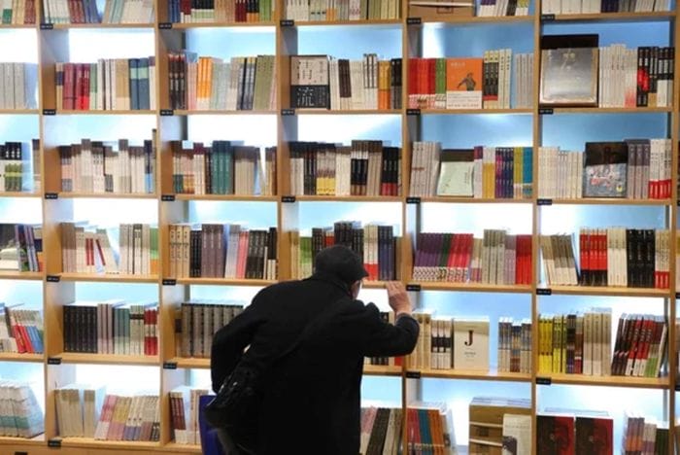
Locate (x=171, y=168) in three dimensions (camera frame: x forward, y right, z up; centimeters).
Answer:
(551, -92, 32)

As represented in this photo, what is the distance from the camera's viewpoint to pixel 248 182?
5402 mm

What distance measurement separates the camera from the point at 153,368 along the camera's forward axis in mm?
5945

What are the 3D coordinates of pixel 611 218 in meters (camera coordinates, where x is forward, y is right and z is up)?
(5.38, 1.44, 0.05)

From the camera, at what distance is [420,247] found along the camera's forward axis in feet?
17.3

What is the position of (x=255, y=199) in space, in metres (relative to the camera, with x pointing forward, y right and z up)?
(5.36, -0.45, 0.15)

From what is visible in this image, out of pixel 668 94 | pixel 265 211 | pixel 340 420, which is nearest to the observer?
pixel 340 420

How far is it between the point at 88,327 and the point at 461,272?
210 cm

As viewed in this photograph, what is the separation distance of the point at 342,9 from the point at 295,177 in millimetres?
909

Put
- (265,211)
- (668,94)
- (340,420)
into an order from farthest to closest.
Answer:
(265,211) > (668,94) > (340,420)

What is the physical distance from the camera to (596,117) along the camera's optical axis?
211 inches

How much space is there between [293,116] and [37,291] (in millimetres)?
1975

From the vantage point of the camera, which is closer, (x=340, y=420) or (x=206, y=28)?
(x=340, y=420)

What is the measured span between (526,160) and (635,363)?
1148 millimetres

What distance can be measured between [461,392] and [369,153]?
146 cm

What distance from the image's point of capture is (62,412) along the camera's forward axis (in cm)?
564

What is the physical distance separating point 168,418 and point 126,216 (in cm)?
122

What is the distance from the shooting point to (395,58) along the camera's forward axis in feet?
17.3

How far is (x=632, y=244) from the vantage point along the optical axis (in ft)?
16.4

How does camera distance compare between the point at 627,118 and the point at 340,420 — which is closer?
the point at 340,420

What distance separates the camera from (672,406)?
4938 mm

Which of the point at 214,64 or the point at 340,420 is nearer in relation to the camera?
the point at 340,420

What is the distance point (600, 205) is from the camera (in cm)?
535
